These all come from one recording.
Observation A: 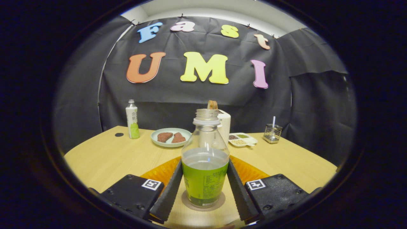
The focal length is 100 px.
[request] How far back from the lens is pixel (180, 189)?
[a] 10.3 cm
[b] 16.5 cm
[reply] b
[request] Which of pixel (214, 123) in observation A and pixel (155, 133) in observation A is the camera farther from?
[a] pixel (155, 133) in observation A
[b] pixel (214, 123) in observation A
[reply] a
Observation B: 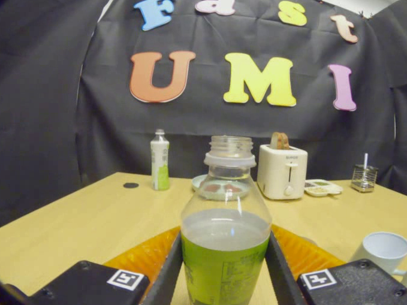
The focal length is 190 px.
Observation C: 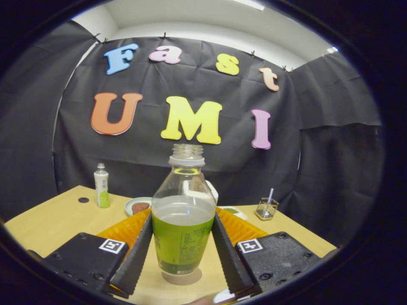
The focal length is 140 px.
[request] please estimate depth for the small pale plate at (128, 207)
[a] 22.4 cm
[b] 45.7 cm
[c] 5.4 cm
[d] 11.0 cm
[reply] b
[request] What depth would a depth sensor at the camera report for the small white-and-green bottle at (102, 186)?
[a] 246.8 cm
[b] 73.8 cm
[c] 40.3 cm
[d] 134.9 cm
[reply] c
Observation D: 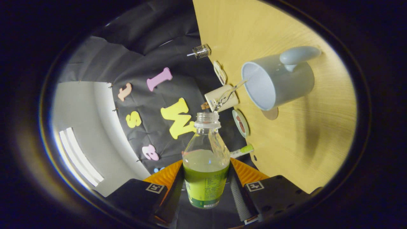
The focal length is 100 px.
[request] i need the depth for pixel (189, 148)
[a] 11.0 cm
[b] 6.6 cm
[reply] a
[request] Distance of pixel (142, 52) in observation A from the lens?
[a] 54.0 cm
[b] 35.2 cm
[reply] a
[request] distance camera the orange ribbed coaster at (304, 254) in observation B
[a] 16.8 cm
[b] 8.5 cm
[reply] b
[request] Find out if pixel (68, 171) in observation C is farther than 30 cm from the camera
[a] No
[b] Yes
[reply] b
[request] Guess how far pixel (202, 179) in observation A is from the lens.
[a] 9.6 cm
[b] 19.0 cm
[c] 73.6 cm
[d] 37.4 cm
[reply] a
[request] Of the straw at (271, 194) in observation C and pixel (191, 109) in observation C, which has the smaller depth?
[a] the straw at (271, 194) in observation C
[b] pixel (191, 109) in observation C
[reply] a
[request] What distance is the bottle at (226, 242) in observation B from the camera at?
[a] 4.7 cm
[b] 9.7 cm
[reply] b
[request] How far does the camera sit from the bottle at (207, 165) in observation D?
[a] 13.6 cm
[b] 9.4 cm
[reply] b
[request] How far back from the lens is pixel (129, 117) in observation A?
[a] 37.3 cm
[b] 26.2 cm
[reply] a
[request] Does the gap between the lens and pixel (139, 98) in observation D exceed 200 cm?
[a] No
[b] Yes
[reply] a
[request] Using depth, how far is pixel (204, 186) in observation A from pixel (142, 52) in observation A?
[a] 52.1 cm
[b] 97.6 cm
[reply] b
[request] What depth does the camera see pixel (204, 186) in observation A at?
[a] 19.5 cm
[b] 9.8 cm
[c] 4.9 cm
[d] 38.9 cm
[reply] b
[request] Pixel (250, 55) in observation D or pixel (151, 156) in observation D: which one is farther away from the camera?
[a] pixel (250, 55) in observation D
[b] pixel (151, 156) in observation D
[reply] b
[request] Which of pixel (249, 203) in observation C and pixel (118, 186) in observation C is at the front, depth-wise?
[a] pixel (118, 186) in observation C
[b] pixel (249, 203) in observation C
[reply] a
